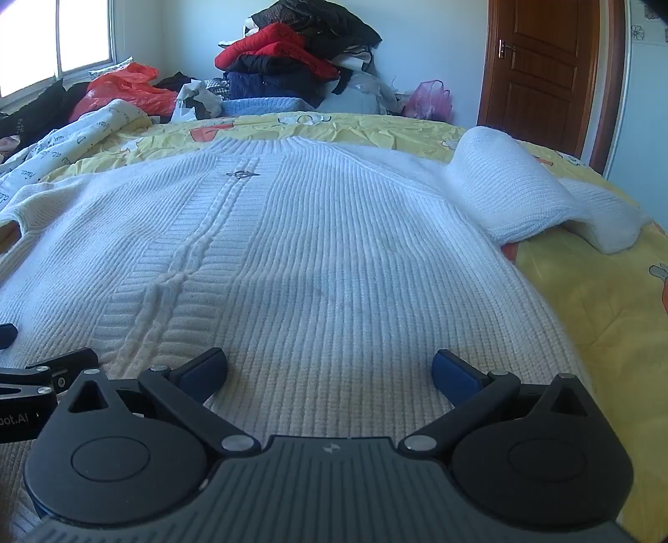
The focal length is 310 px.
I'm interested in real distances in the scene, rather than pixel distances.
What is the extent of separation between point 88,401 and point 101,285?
0.155m

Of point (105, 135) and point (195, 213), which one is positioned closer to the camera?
point (195, 213)

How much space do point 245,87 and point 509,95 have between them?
1.737 meters

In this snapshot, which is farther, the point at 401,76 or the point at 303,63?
the point at 401,76

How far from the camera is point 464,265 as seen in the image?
0.637ft

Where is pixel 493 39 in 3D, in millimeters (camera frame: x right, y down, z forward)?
(1113, -1607, 1397)

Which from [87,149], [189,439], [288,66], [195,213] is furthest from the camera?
[288,66]

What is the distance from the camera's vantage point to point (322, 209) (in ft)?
0.840

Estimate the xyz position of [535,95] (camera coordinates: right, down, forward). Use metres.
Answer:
(1.470, -1.298, 1.544)

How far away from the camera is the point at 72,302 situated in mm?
166

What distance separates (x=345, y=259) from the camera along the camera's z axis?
20.2 cm

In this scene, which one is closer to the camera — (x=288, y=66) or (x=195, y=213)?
(x=195, y=213)

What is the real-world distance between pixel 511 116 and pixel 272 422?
239.9 centimetres

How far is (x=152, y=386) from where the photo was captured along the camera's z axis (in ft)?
0.229

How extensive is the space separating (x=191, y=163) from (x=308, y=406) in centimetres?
33.5

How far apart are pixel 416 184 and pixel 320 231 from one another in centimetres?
12.0

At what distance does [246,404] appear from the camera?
125 mm

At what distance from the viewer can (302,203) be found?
264 millimetres

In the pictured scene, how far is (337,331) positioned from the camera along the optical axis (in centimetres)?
15.7

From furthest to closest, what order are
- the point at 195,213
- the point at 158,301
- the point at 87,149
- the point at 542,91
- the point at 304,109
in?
the point at 542,91
the point at 304,109
the point at 87,149
the point at 195,213
the point at 158,301

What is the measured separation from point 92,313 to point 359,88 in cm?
178.5

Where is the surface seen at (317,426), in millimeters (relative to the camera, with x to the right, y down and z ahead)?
(-4, 61, 118)

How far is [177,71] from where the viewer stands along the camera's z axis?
6.787 feet
